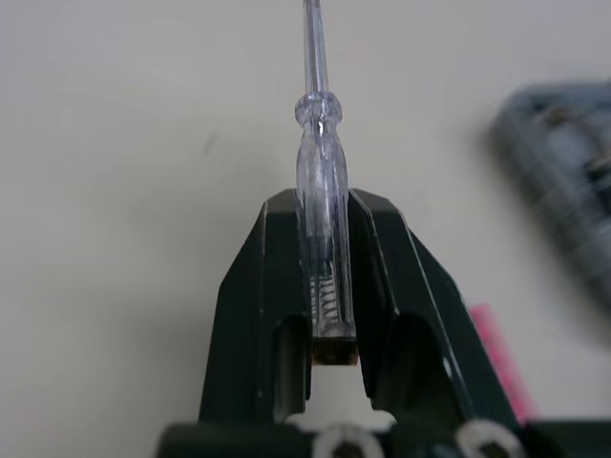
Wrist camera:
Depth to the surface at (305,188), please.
I'd estimate 3.4 inches.
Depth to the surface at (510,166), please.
I'd estimate 6.7 inches.
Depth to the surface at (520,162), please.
I'd estimate 6.7 inches.
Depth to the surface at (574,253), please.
I'd estimate 5.8 inches.
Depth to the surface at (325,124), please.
I'd estimate 3.8 inches.
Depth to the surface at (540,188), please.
I'd estimate 6.4 inches.
